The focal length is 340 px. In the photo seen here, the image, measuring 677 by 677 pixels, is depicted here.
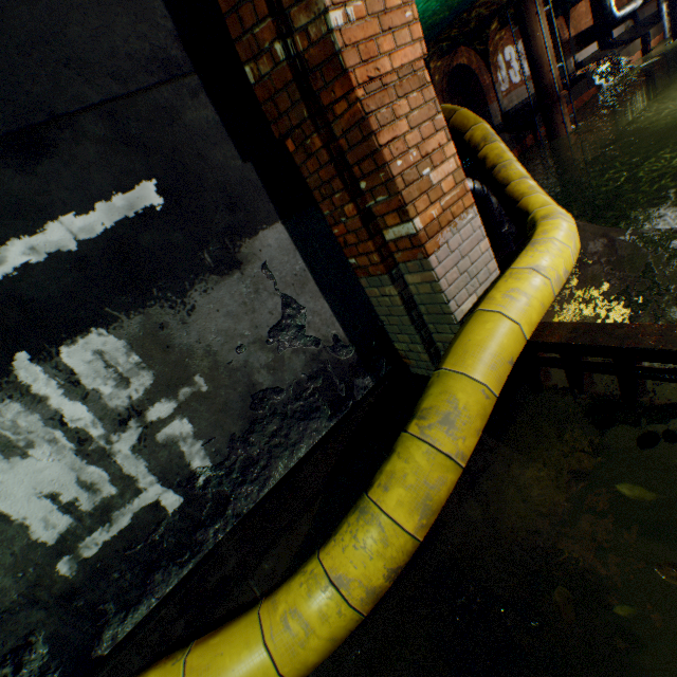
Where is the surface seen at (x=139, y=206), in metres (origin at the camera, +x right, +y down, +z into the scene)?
(-1.15, -0.76, 1.95)

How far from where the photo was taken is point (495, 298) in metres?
2.36

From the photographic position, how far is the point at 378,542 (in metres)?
1.84

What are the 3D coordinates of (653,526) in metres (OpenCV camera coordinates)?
(1.70, 1.02, 1.83)

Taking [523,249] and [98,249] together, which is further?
[523,249]

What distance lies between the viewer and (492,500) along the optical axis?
2227 mm

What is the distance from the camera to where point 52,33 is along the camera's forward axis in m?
1.59

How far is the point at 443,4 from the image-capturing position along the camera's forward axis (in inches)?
363

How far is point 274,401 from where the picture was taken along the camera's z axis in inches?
99.4

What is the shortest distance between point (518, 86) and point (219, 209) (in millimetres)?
25721

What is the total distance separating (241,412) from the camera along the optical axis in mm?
2395

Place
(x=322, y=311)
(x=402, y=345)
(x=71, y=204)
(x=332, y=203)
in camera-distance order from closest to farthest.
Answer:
(x=71, y=204) < (x=332, y=203) < (x=322, y=311) < (x=402, y=345)

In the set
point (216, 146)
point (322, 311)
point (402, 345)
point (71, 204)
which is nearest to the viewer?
point (71, 204)

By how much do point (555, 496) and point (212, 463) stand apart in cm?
221

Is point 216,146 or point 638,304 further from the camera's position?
point 638,304

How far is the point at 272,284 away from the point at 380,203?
3.08ft

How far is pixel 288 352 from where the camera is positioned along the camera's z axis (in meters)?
2.56

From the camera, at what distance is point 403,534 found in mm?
1848

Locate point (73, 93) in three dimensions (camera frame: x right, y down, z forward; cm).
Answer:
(-133, -123, 170)

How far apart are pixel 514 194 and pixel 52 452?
479 cm

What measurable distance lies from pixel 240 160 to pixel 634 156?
27.0m

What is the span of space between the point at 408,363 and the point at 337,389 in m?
0.71
